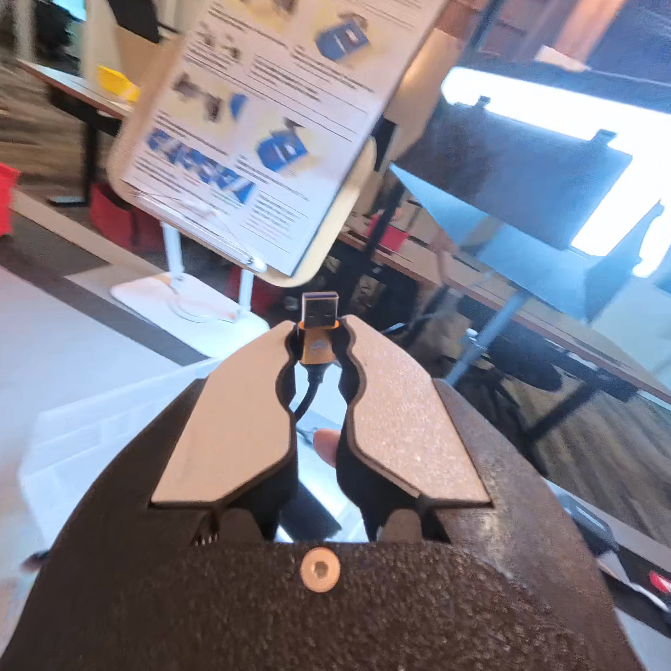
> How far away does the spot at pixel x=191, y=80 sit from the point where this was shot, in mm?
approx. 435 mm
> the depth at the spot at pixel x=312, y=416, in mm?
approx. 468 mm
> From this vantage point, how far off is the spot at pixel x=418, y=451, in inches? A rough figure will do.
approx. 3 in
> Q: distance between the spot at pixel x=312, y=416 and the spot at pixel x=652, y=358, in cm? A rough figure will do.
approx. 550 cm
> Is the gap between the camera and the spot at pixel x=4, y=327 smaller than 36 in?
yes
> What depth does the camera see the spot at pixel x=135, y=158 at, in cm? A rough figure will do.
approx. 45 cm
